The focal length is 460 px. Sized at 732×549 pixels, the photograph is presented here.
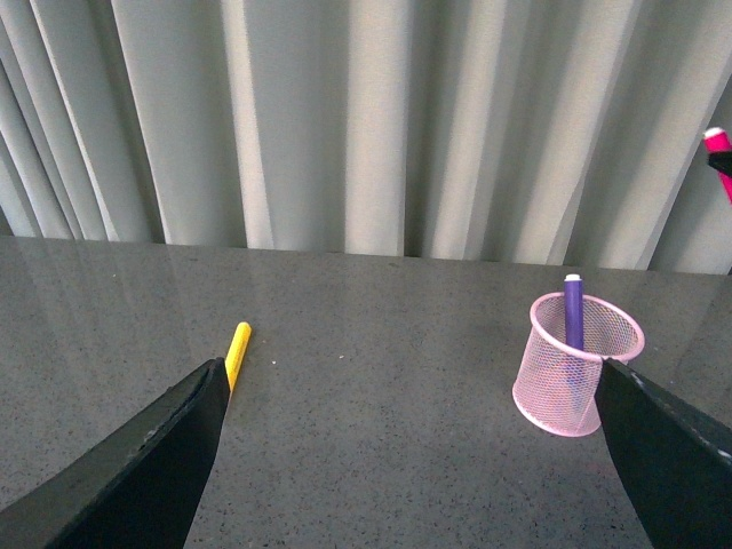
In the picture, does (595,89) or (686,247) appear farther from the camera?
(686,247)

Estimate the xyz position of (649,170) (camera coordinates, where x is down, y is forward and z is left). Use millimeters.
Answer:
(-146, 597, -373)

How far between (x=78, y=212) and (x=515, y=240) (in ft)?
2.07

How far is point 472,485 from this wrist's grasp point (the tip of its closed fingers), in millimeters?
295

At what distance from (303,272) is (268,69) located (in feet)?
0.84

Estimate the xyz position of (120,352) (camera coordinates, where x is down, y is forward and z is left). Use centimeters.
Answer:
(7.4, 46.9, 25.4)

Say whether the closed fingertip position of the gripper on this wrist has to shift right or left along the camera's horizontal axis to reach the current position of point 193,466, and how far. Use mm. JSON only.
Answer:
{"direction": "left", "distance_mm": 41}

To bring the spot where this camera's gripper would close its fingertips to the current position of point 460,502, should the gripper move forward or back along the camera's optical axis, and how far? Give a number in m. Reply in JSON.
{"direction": "forward", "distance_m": 0.239}

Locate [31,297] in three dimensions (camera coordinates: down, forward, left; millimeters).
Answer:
(20, 552, 409)

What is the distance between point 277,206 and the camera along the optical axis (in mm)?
627

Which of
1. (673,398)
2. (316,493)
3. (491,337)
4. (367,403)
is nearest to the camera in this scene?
(673,398)

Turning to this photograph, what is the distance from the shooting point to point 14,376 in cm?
43.6

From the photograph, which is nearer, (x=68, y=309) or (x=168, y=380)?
(x=168, y=380)

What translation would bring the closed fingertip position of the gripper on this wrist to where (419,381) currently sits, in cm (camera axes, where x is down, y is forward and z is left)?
(7.7, 34.8, -4.4)

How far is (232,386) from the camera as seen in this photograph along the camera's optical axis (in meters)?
0.42

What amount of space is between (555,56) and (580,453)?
1.486 ft

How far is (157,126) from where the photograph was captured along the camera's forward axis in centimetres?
56.2

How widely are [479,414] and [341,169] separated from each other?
379 mm

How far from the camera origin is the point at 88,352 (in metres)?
0.47

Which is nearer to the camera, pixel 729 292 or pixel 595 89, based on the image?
pixel 595 89

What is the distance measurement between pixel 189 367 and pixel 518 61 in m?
0.51

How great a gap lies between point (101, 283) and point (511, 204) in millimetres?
570

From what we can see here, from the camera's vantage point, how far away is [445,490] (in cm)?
34.9

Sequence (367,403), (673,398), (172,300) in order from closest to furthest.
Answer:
(673,398), (367,403), (172,300)

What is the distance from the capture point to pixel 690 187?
0.63 metres

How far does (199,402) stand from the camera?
84 mm

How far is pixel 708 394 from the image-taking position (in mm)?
450
